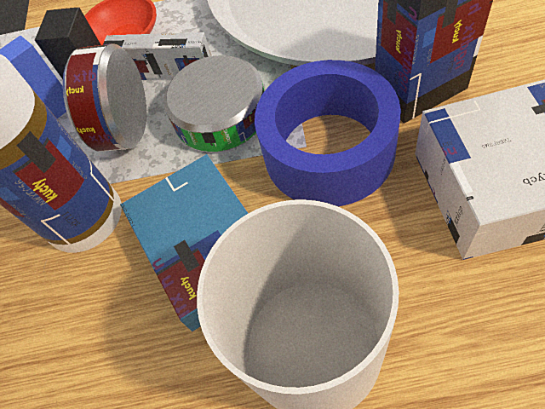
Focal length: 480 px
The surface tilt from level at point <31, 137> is 90°.
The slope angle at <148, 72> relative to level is 90°.
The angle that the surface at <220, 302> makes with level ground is 89°.
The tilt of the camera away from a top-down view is 31°.
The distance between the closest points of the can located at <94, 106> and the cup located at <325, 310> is 6.6 inches.
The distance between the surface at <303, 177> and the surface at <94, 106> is 6.5 inches.
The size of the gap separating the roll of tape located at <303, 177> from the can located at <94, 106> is 4.3 inches.
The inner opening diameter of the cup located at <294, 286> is 3.5 inches.
